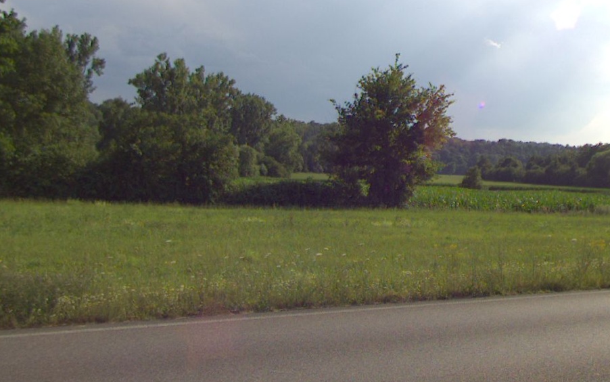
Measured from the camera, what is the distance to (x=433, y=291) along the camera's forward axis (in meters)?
10.3

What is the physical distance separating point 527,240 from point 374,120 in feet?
78.2

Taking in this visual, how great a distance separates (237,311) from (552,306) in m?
4.29

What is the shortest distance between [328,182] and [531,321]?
3368cm

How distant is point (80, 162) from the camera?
3886cm

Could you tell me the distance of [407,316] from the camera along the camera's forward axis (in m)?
7.99

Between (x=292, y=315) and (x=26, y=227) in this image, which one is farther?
(x=26, y=227)

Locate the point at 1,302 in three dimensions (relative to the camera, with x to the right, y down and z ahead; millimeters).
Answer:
(-3396, 1210, 7814)

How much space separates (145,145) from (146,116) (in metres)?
1.65

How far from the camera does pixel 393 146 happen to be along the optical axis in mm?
43552

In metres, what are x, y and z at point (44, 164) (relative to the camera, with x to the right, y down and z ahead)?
(-14.20, -1.36, 38.04)

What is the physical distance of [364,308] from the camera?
8.69 meters

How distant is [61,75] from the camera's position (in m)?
41.8

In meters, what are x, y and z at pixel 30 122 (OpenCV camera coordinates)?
(-16.66, -4.02, 42.48)

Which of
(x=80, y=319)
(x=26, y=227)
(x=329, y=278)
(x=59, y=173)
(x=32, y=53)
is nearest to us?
(x=80, y=319)

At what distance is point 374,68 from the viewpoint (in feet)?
141

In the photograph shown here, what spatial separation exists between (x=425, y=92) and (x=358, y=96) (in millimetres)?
4121

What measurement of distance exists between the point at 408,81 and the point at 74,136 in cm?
2094

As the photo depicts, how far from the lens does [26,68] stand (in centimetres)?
4353

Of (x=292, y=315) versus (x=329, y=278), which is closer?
(x=292, y=315)

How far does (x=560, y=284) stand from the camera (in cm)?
1142

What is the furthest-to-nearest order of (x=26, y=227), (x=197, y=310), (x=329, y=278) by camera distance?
(x=26, y=227) > (x=329, y=278) > (x=197, y=310)

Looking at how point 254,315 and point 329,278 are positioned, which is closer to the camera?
point 254,315
